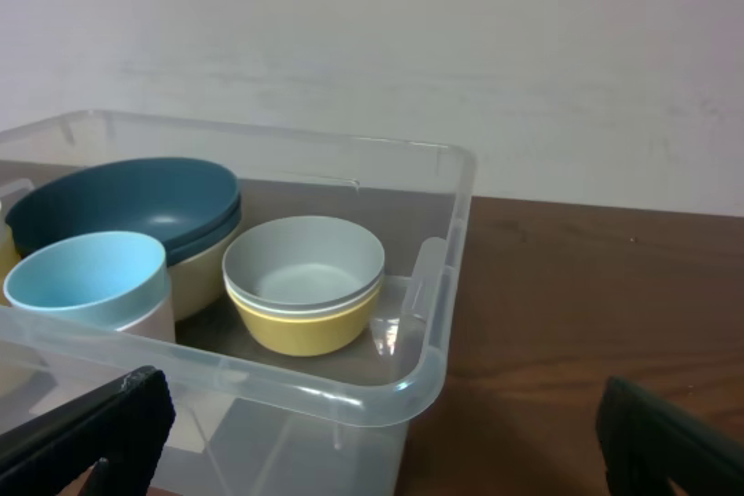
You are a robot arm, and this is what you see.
### distance gripper fingertips→the yellow bowl @ [291, 336]? In millimetres, please. Return JSON.
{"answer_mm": 220}

### Along the line the hand is pointing, how far ahead of the fingertips does the light blue bowl @ [93, 280] lie? In millimetres, please. Return JSON.
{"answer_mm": 157}

### How distant is the dark teal bowl @ [168, 199] from the gripper fingertips? In millimetres, please. Return JSON.
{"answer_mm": 362}

### For alignment with the light blue bowl @ [93, 280], what lateral step should the arm take? In millimetres, please. Return JSON. Count right as positive.
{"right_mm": -169}

